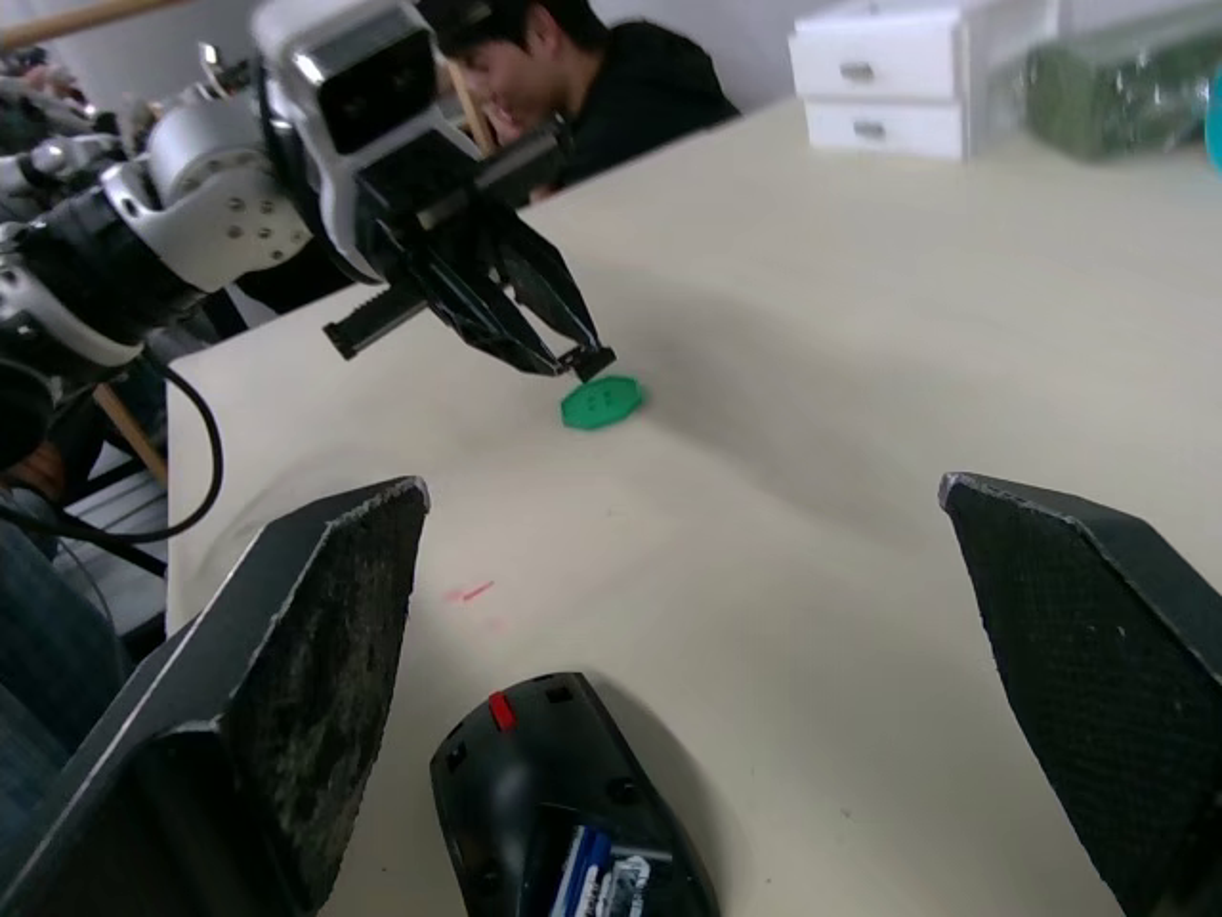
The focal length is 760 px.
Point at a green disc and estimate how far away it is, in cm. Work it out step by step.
Pixel: (602, 402)
Edges: (560, 416), (642, 388)
Span in pixels = √((642 − 560)² + (416 − 388)²) = 87 px
Physical span ≈ 4.7 cm
Depth = focal length × physical span ÷ span in pixels = 760 × 4.7 ÷ 87 = 41.1 cm
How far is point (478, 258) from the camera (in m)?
0.266
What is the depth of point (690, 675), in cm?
25.5
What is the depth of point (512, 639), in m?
0.291
